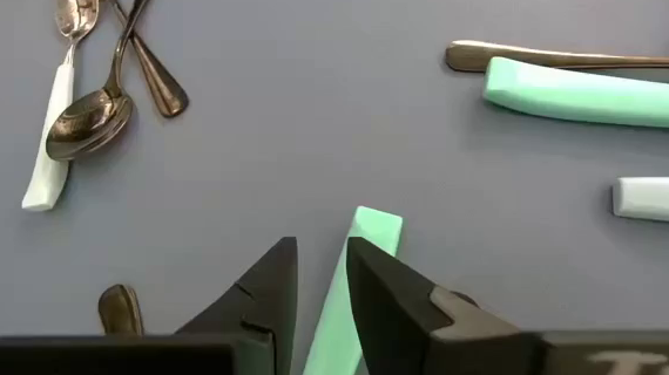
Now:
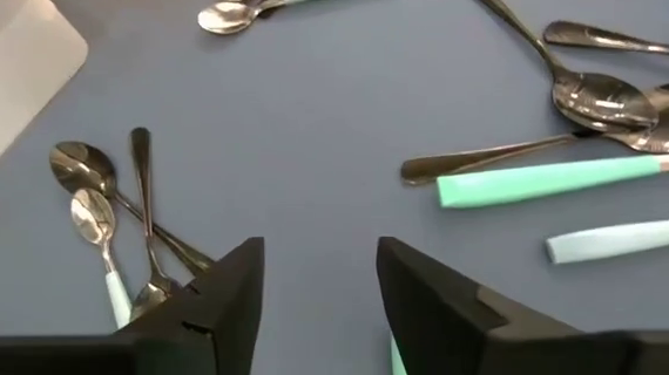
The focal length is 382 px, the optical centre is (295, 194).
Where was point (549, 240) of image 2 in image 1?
[623, 183]
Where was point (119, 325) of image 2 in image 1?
[46, 117]
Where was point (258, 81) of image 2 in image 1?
out of view
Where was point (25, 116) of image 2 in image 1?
out of view
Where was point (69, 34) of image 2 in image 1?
out of view
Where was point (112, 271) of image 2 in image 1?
[68, 64]
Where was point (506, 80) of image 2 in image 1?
out of view
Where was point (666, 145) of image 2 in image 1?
out of view
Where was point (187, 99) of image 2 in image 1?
out of view
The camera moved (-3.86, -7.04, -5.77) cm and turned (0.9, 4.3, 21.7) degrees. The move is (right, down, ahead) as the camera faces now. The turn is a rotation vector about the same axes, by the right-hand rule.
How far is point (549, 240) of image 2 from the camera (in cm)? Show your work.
Same point in image 1: (623, 183)
Lens distortion: small
With the camera's turn undone = (623, 183) rotated by (-0.9, -4.3, -21.7) degrees = (552, 81)
Shift in y = 81 − 240 = -159 px
Pixels from centre = 81 − 194 = -113 px
Depth = (focal length × move down − pixels from centre × move ahead) / shift = (382 × (-7.04) − (-113) × (-5.77)) / (-159) = (-2689.28 − 652.01) / (-159) = -3341.29 / (-159) = 21.0 cm
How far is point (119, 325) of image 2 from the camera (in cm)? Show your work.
Same point in image 1: (46, 117)
Lens distortion: small
With the camera's turn undone = (46, 117) rotated by (-0.9, -4.3, -21.7) degrees = (-7, 227)
Shift in x = -7 − 119 = -126 px
Pixels from centre = -7 − 295 = -302 px
Depth = (focal length × move right − pixels from centre × move ahead) / shift = (382 × (-3.86) − (-302) × (-5.77)) / (-126) = (-1474.52 − 1742.54) / (-126) = -3217.06 / (-126) = 25.5 cm
